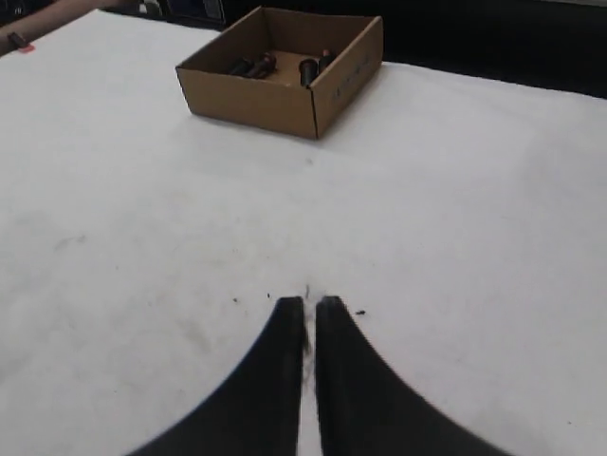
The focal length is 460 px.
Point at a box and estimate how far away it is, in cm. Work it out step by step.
Location: (251, 100)
Edge pixels: (180, 64), (370, 80)
Apparent size = sqrt((370 - 180)^2 + (80 - 64)^2) = 191 px
Actual size: about 18.3 cm
Depth = focal length * actual size / apparent size = 460 * 18.3 / 191 = 44.1 cm
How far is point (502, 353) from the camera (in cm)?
25.1
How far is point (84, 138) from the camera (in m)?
0.44
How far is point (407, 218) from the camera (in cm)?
32.9
